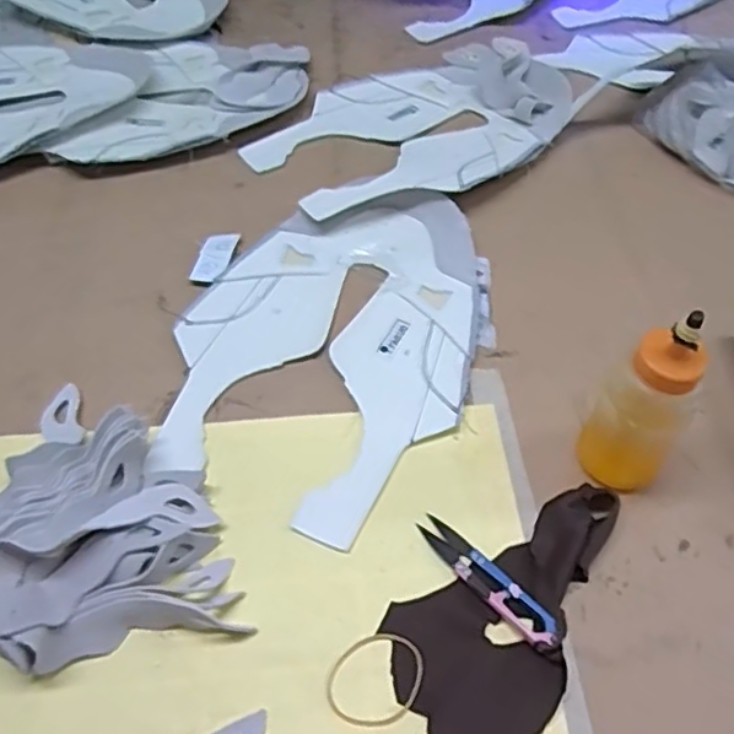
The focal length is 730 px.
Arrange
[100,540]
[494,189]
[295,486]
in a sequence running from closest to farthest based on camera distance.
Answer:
[100,540] < [295,486] < [494,189]

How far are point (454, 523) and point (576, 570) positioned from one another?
73 millimetres

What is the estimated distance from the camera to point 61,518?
1.299ft

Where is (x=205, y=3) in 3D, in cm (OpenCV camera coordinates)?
(-16.0, -36.1, 72.7)

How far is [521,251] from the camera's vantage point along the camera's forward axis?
56.9 cm

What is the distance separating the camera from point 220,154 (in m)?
0.617

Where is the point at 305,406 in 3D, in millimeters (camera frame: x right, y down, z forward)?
(-41, 26, 481)

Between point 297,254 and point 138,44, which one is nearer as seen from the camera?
point 297,254

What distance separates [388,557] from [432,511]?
0.040 meters

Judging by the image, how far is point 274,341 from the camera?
20.01 inches

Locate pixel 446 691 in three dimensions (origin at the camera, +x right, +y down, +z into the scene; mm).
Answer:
(41, 168, 379)

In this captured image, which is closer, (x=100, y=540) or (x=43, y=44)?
(x=100, y=540)

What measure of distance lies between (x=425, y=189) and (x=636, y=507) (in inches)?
11.19

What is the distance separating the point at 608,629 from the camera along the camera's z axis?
15.72 inches

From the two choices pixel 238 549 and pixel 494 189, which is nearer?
pixel 238 549

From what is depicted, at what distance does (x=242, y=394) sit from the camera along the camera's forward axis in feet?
1.592

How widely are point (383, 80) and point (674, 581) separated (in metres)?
0.504

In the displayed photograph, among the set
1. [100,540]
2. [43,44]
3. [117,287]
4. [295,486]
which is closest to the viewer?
[100,540]

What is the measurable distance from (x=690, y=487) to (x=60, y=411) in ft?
1.303

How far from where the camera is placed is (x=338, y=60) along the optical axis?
70.9 cm

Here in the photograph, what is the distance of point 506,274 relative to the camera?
0.555m

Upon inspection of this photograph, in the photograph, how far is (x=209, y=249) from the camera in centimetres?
54.8

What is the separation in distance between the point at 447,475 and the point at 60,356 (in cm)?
27.7
